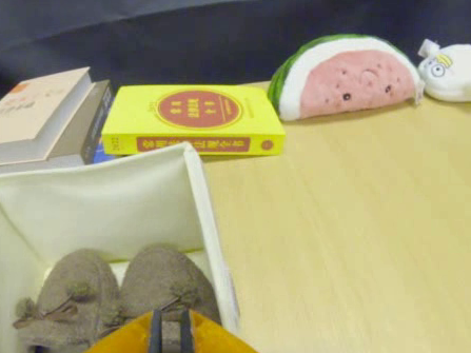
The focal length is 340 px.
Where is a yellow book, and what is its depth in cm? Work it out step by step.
Pixel: (200, 120)
Opposite edges: (105, 120), (279, 120)
Size in pixels = 279 - 105 = 174 px
Physical size ~ 26.3 cm
Depth = focal length * physical size / size in pixels = 340 * 26.3 / 174 = 51.4 cm
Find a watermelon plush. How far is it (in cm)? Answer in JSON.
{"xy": [347, 78], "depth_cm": 50.3}
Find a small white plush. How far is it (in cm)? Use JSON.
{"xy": [462, 73], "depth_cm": 49.0}
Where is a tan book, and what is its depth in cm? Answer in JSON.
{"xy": [25, 120], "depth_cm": 45.6}
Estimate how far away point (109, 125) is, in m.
0.478
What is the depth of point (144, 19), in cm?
71.3
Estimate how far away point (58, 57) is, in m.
0.743
